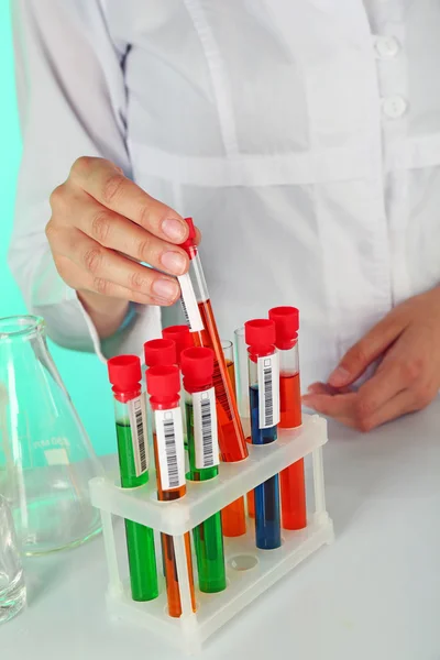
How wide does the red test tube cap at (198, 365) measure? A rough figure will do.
2 cm.
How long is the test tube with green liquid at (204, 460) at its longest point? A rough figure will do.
12 cm.
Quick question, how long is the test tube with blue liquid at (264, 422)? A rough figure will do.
12 cm.
